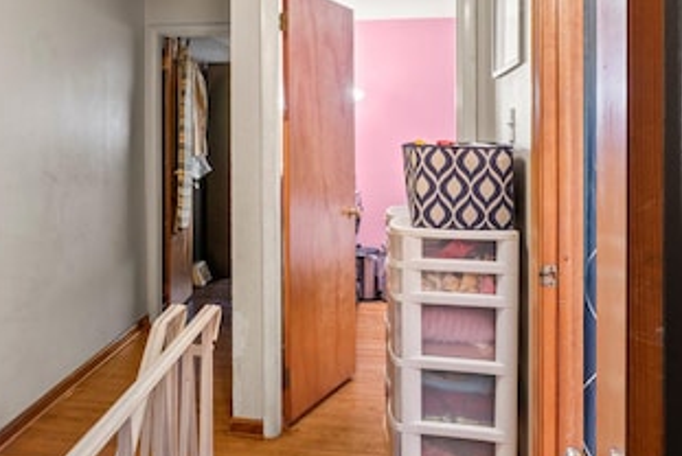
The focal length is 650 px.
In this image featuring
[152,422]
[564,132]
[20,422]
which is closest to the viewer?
[152,422]

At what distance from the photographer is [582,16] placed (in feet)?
5.98

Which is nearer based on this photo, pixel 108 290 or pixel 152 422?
pixel 152 422

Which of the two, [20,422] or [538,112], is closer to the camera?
[538,112]

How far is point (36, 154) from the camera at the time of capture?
2688 millimetres

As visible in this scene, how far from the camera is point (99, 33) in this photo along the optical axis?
11.0 ft

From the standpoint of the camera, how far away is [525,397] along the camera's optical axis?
7.15ft

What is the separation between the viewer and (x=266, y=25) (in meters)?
2.69

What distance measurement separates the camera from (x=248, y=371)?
2.91 meters

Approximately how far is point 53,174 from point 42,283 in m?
0.51

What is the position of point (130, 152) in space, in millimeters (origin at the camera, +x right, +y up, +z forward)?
(-1357, 483, 3974)

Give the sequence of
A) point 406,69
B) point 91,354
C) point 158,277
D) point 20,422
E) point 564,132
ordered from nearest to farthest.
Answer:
point 564,132
point 20,422
point 91,354
point 158,277
point 406,69

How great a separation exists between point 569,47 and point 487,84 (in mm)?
869

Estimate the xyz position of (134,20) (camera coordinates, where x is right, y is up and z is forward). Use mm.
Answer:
(-1356, 1364, 3983)

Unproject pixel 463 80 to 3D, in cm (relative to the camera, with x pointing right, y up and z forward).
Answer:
(48, 62, 276)

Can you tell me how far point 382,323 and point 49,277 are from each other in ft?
8.13

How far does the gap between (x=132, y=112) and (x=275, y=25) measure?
1.68 meters

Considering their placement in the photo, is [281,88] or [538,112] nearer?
[538,112]

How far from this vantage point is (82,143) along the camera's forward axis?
318 centimetres

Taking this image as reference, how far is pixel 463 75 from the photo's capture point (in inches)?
108

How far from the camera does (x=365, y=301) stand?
527 cm

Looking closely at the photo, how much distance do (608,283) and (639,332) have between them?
110mm

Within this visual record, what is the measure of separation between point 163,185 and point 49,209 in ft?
5.07
